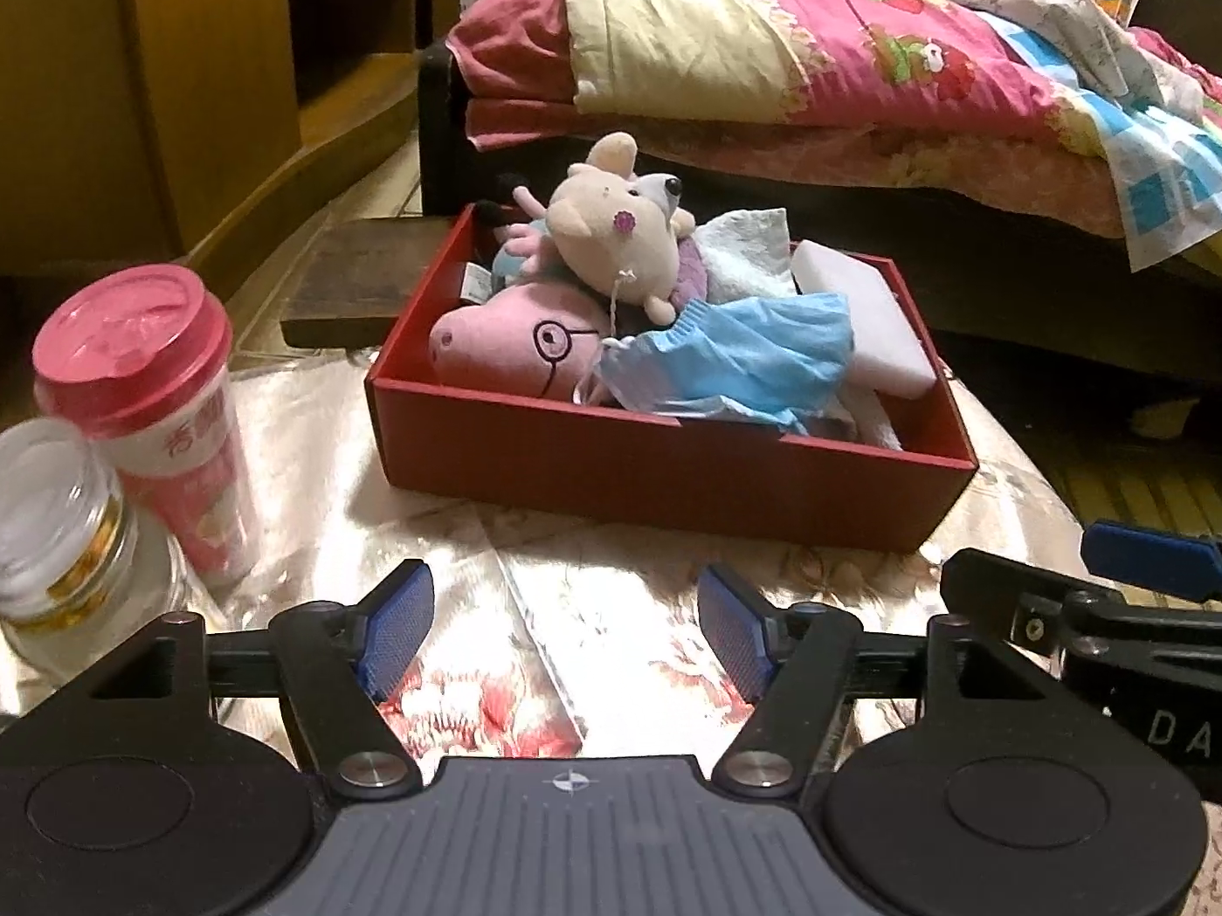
If the pink-lidded cup were pushed to the left in the image, would it end up nearer the photo's centre?
[a] yes
[b] no

[b]

If this photo were flipped vertically, which side would the pink-lidded cup be on, right or left?
[a] left
[b] right

[a]

